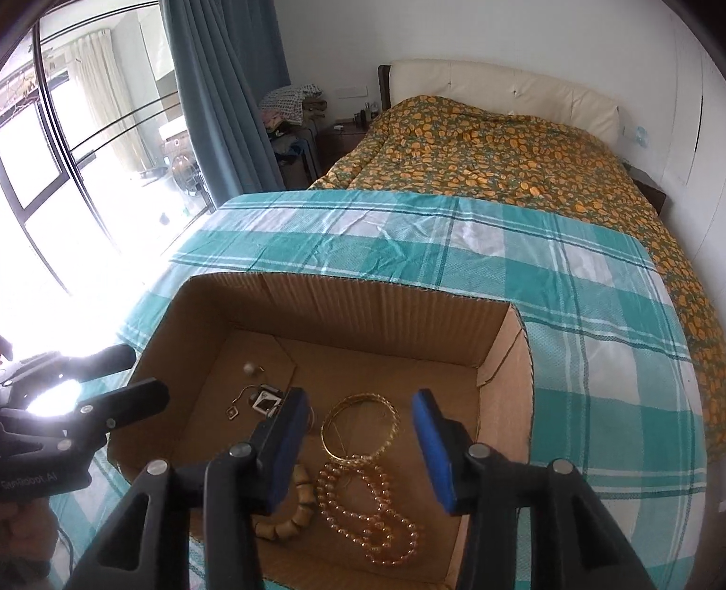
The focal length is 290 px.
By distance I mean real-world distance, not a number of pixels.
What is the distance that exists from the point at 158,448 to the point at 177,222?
2793mm

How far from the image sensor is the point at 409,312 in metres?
0.21

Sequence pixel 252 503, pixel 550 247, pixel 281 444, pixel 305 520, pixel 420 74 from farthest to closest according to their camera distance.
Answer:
pixel 420 74 → pixel 550 247 → pixel 305 520 → pixel 281 444 → pixel 252 503

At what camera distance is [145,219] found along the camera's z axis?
7.117 feet

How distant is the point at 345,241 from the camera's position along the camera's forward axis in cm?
40.7

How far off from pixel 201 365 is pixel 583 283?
0.47 metres

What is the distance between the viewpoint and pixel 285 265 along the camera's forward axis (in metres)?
0.39

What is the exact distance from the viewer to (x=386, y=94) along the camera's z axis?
1749 millimetres

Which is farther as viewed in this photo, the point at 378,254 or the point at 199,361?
the point at 378,254

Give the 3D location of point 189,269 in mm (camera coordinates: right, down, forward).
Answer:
(-294, -48, 430)

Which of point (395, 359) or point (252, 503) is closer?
point (252, 503)

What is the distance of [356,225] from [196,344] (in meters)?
0.28

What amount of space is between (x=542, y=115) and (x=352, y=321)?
6.705 feet

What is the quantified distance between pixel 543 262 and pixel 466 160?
116.1cm

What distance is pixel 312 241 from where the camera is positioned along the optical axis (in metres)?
0.42

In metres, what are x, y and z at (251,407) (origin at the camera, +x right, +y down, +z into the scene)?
(-0.105, 0.104, 0.243)

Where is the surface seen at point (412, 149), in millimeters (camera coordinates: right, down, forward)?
(268, -792, 1421)

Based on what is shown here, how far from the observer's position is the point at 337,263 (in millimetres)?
376

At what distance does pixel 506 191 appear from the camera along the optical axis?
3.420 ft

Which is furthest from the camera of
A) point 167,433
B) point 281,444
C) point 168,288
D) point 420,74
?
point 420,74

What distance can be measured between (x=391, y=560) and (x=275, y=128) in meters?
2.16

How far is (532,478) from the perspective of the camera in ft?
0.20

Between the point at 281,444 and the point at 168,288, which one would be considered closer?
the point at 281,444
